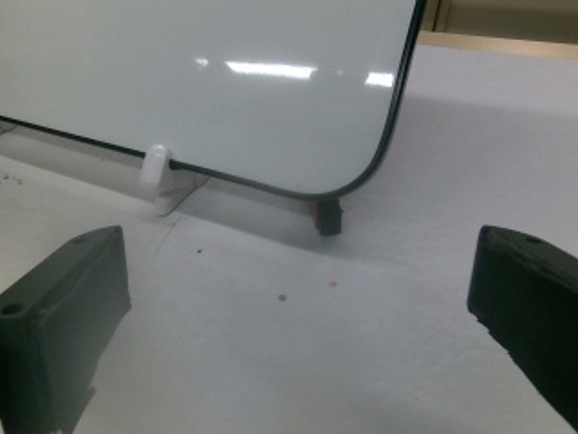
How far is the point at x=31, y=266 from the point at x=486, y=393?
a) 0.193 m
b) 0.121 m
a)
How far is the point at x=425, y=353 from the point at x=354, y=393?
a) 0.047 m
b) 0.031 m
b)
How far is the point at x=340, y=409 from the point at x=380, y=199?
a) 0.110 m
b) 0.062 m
a)
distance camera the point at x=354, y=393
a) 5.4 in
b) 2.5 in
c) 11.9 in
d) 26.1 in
a)
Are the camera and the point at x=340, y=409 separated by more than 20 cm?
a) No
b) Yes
a)
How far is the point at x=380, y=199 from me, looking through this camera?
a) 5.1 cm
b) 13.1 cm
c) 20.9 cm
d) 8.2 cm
c)
